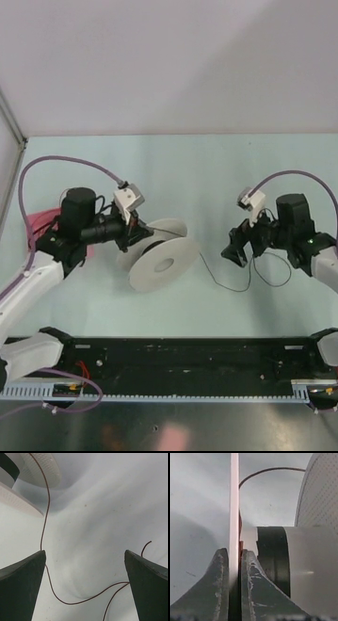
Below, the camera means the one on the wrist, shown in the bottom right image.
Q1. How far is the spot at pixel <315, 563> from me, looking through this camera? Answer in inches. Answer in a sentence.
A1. Seen from the camera, the spot at pixel <315, 563> lies at a depth of 6.9 in.

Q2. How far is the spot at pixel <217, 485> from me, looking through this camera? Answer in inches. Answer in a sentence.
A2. Seen from the camera, the spot at pixel <217, 485> lies at a depth of 13.9 in.

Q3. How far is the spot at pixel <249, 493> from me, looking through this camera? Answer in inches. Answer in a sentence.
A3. Seen from the camera, the spot at pixel <249, 493> lies at a depth of 14.0 in.

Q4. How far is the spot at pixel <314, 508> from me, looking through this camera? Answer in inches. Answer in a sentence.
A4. Seen from the camera, the spot at pixel <314, 508> lies at a depth of 8.4 in.

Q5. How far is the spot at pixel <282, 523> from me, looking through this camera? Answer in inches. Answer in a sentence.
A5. Seen from the camera, the spot at pixel <282, 523> lies at a depth of 13.8 in.

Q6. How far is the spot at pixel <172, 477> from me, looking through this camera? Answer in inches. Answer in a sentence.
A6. Seen from the camera, the spot at pixel <172, 477> lies at a depth of 13.7 in.

